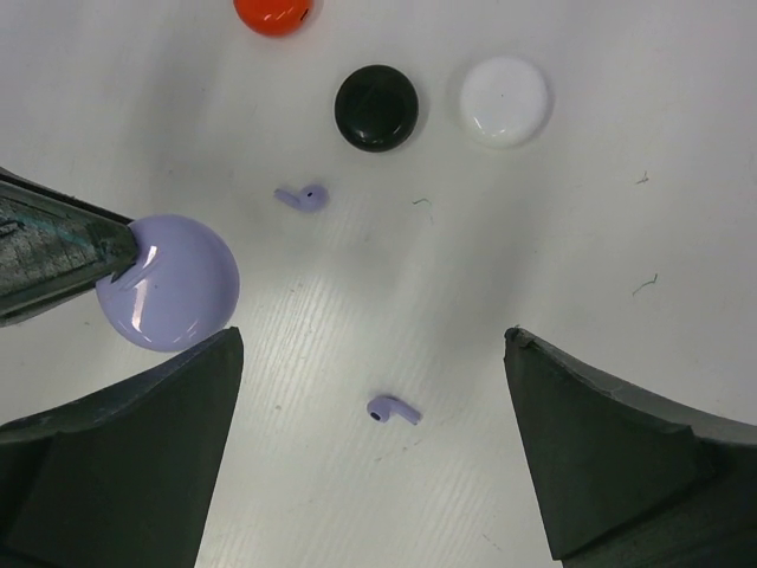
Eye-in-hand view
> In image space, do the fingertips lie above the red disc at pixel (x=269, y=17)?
No.
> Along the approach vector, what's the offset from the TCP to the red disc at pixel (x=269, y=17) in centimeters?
Approx. 21.2 cm.
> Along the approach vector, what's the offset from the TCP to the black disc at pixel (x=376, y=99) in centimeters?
Approx. 16.4 cm.
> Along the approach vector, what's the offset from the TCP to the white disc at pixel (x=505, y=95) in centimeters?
Approx. 15.4 cm.
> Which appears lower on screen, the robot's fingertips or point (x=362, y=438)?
Point (x=362, y=438).
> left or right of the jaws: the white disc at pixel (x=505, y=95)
Right.
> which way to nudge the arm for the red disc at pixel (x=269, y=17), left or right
Left.
